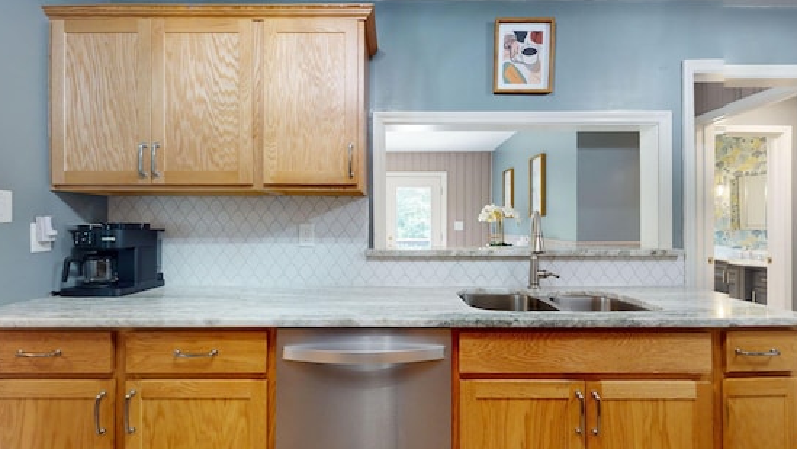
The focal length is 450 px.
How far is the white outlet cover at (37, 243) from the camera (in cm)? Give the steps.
Endpoints: (35, 223), (35, 253)
True span ≈ 12.0 cm
Apparent span = 253 - 223 = 30 px
Distance from the camera = focal length × true span / apparent span = 450 × 12.0 / 30 = 180.0 cm
